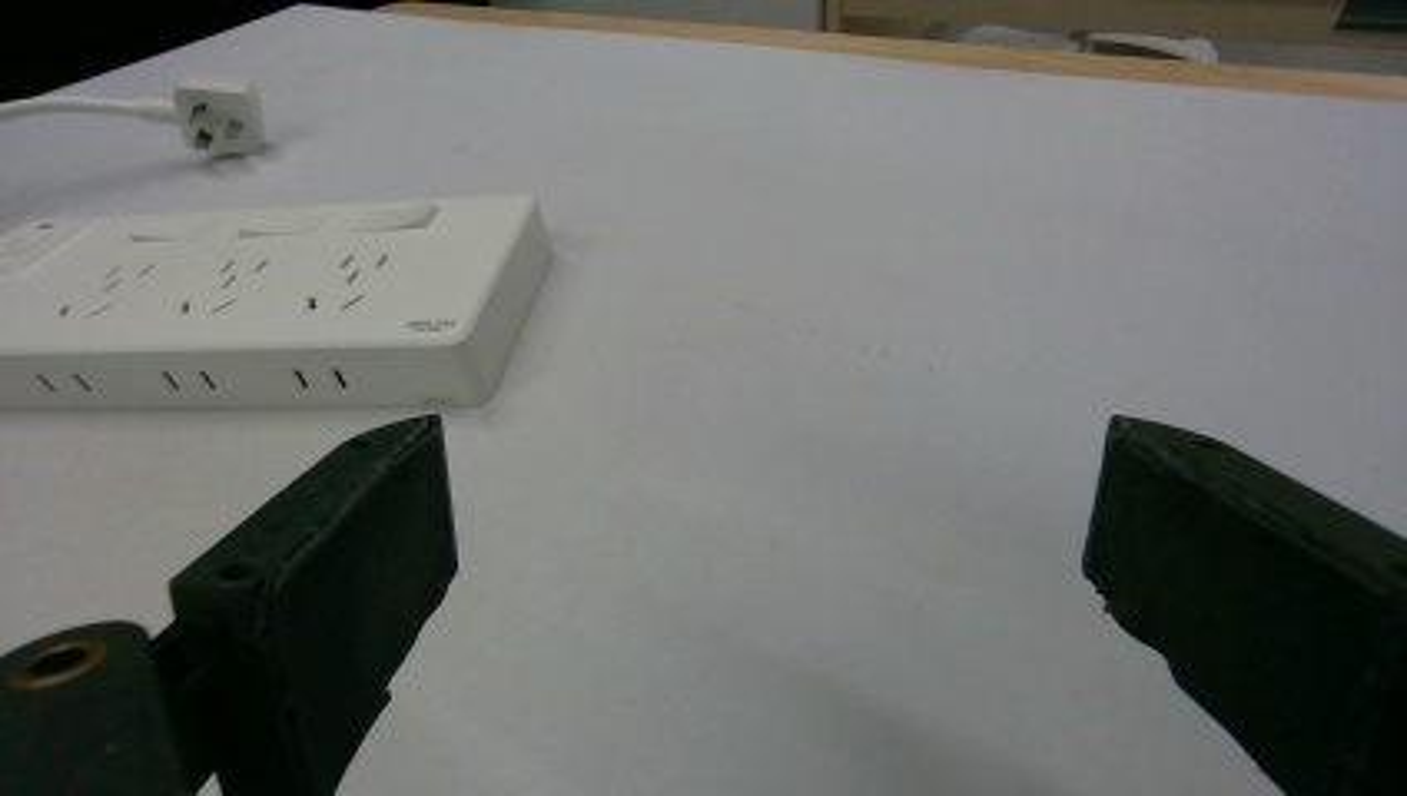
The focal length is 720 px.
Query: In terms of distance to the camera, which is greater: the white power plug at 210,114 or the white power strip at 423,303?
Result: the white power plug
